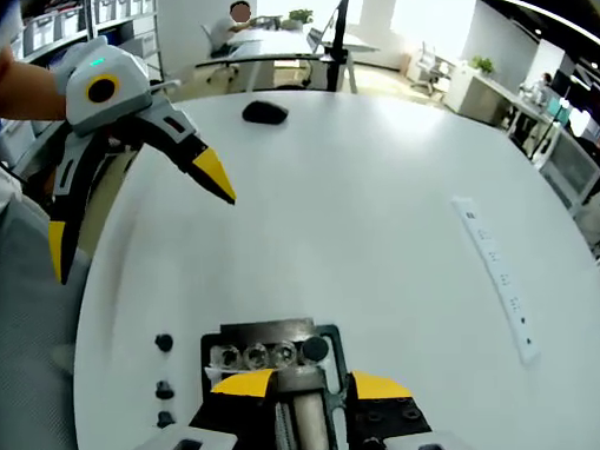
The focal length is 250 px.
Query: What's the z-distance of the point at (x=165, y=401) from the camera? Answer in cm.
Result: 16.8 cm
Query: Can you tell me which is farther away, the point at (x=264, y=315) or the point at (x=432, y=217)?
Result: the point at (x=432, y=217)
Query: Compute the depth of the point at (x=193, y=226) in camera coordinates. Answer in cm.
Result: 30.3 cm
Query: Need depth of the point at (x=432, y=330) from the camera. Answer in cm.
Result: 23.3 cm
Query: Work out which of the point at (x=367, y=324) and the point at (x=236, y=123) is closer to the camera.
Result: the point at (x=367, y=324)
